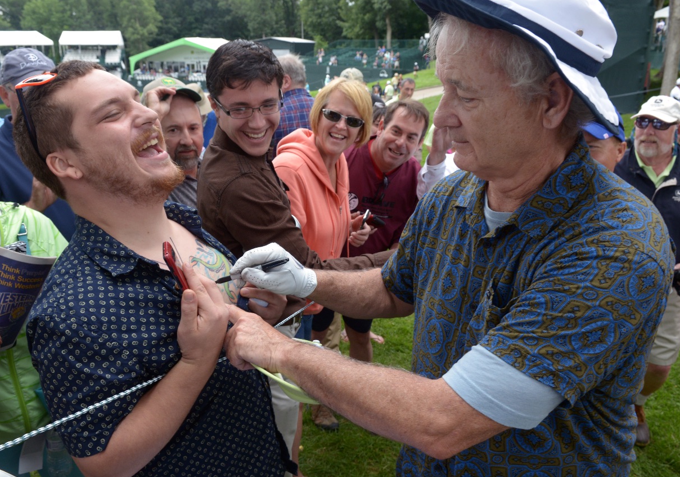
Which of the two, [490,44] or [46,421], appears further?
[46,421]

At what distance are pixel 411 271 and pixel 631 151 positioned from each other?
3398mm

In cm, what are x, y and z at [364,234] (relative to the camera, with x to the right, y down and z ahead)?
(18, -3, 381)

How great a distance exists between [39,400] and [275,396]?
1097mm

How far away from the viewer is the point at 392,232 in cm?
434

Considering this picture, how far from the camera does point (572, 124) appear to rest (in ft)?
5.07

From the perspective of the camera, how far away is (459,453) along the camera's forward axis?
5.38ft

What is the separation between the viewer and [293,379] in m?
1.62

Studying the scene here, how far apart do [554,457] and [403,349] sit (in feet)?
12.1

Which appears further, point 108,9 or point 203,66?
point 108,9

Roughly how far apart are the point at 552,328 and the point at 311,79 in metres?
32.6

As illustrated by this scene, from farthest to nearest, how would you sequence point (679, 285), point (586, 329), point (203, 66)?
point (203, 66), point (679, 285), point (586, 329)

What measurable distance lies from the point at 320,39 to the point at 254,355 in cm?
7311

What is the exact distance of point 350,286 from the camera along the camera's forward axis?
2.21 metres

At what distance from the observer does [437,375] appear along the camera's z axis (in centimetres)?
180

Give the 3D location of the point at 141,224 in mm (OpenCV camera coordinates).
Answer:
(-715, -51, 1838)

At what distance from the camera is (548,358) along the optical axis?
4.39 ft

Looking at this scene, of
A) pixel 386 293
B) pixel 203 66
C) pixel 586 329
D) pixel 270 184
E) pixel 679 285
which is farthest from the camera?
pixel 203 66

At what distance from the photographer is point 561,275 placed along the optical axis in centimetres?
139

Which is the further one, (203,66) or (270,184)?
(203,66)

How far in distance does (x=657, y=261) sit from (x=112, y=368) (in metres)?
1.56

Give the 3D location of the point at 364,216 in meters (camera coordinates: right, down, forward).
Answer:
(0.18, -0.16, 3.80)

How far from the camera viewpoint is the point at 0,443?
7.44 feet
